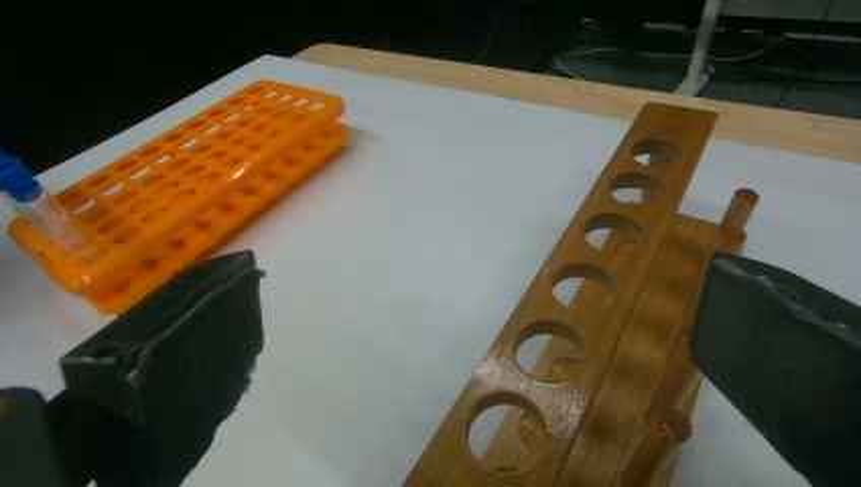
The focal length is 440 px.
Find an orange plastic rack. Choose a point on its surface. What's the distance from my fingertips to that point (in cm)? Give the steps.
Where the fingertips would meet: at (464, 277), depth ≈ 11.2 cm
Orange plastic rack: at (175, 197), depth ≈ 31.5 cm
Ahead = object depth - fingertip depth = 31.5 - 11.2 = 20.3 cm
Right of the fingertips ≈ -19.1 cm
Down from the fingertips ≈ -4.2 cm
Total distance = sqrt(ahead^2 + right^2 + down^2) = sqrt(20.3^2 + (-19.1)^2 + (-4.2)^2) = 28.2 cm
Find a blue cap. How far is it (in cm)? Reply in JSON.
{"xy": [25, 195], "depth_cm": 23.0}
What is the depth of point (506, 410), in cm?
21.5
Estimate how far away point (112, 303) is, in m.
0.282
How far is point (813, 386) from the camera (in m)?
0.062
